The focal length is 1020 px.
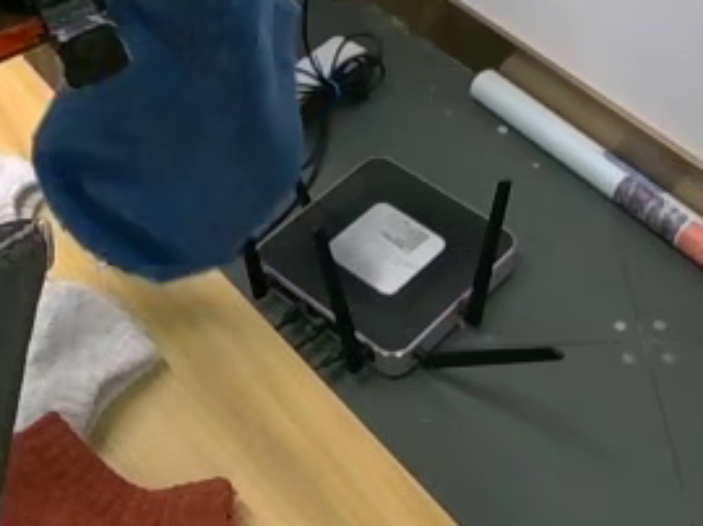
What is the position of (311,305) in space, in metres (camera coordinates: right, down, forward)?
(-0.044, 0.044, 1.108)

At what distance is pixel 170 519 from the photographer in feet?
1.172

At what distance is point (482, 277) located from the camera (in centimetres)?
109.8

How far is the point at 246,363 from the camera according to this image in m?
0.406

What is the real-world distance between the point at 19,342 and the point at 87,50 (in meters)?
0.110

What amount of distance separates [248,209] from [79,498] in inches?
4.53

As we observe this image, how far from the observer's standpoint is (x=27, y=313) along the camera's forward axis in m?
0.102

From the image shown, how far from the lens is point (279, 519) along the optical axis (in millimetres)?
360

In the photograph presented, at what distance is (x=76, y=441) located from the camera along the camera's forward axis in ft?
1.207

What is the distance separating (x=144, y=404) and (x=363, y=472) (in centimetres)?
8.8

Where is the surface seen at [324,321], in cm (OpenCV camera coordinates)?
(-3.0, 6.0, 110.8)

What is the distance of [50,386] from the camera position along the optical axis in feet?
1.278

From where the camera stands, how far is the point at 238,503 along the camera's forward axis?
364 millimetres

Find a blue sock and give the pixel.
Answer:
[173,100]
